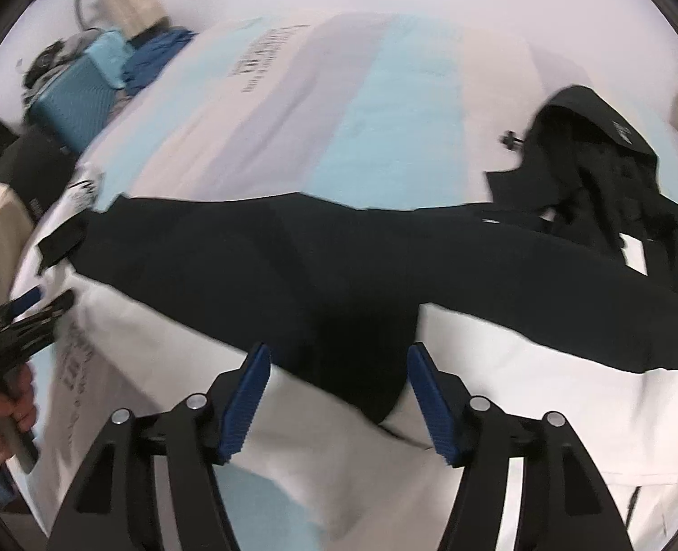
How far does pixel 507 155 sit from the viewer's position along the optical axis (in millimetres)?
264

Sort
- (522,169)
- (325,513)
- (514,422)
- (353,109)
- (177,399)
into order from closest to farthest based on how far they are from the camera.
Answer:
(514,422) < (325,513) < (177,399) < (522,169) < (353,109)

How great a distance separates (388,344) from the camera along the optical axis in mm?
175

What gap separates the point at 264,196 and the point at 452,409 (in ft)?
0.86

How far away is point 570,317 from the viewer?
0.536 ft

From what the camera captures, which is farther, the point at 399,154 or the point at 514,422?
the point at 399,154

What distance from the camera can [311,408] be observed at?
174 millimetres

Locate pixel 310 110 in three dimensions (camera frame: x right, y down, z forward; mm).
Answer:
(-39, -227, 331)

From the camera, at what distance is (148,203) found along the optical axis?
25.7cm

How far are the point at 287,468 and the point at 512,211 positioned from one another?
10.86 inches

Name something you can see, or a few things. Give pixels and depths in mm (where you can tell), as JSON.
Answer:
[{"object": "black sleeve", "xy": [357, 346], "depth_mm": 182}, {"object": "teal suitcase", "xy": [71, 108]}]

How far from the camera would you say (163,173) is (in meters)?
0.33

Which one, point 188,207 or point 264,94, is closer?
point 188,207

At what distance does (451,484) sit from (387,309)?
0.432 ft

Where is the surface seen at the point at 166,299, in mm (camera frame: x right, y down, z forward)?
(-165, 22, 227)

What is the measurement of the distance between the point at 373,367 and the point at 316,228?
11.6 cm

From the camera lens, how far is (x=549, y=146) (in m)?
0.23

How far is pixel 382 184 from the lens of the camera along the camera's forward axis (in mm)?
265
